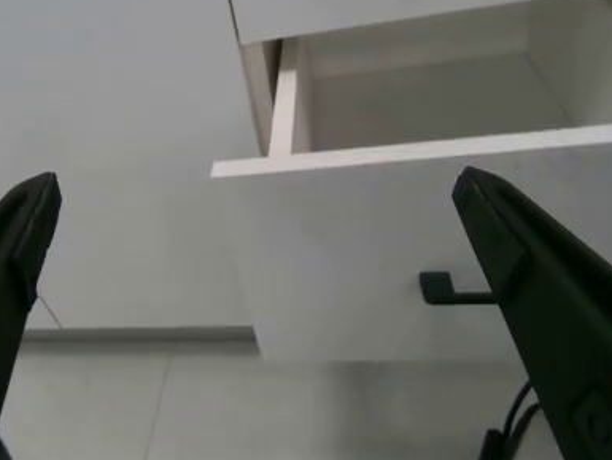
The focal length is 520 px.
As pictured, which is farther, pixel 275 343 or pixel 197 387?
pixel 197 387

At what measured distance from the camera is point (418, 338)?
0.444 m

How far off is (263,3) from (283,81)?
0.240 feet

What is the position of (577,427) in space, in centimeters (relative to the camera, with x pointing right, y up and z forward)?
(4.6, -3.4, 9.9)

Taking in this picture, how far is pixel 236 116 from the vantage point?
21.00 inches

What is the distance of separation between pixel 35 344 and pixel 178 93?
1.980 feet

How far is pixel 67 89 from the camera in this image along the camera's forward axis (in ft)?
1.678

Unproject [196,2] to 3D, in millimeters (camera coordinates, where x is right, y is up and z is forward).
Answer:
(-100, 206, 459)

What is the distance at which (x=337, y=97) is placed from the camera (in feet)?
2.355

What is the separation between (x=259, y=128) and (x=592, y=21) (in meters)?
0.340

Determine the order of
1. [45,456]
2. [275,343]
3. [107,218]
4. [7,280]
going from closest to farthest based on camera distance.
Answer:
[7,280]
[275,343]
[107,218]
[45,456]

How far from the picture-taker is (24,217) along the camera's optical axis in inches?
4.04

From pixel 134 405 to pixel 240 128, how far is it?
0.493 m

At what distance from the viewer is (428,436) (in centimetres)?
73.9

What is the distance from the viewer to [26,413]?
0.788 m

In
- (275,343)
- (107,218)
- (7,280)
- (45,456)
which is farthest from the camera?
(45,456)

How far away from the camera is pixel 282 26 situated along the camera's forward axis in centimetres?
47.6

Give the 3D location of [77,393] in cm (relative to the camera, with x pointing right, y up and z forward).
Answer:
(-37.1, -26.6, 80.3)

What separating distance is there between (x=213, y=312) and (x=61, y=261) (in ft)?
0.728

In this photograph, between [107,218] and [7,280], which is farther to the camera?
[107,218]

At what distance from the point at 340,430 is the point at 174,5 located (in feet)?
1.923

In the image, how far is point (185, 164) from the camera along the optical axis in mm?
571

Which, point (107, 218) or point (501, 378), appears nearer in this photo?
point (107, 218)
